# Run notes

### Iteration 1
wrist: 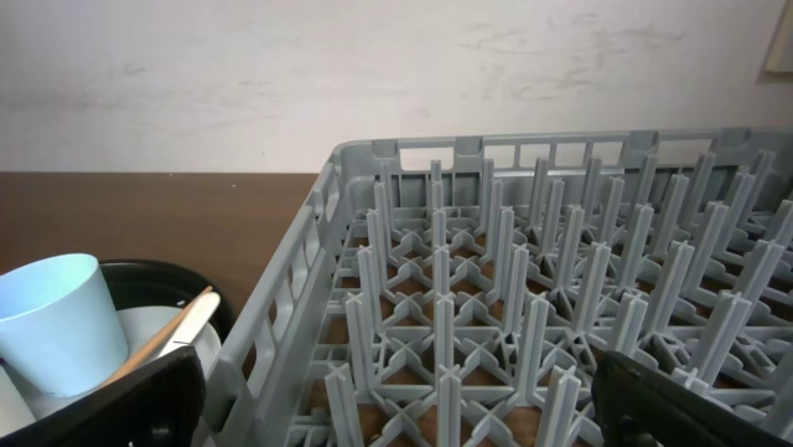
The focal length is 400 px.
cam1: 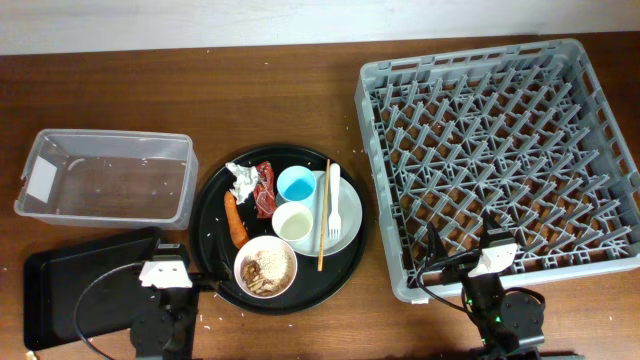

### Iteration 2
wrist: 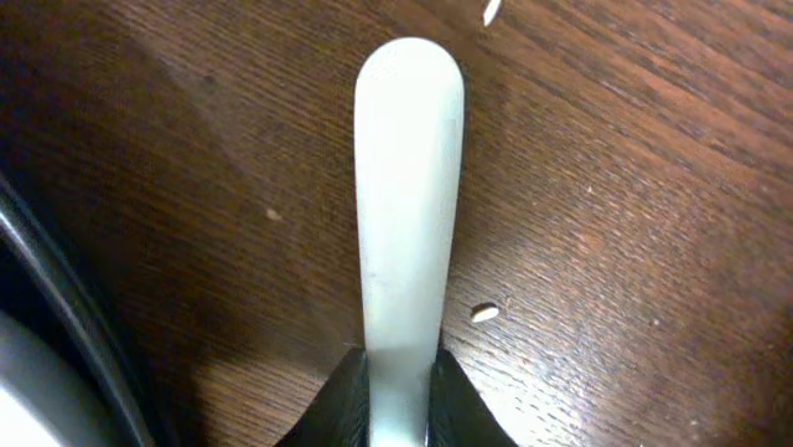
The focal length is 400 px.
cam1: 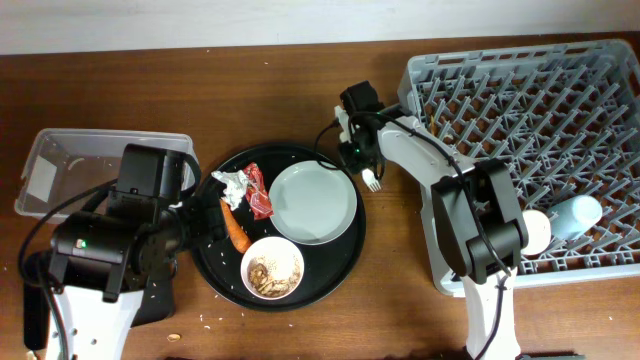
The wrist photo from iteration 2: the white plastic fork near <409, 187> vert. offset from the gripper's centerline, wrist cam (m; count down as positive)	-0.044
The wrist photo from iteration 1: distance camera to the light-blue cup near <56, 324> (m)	0.259
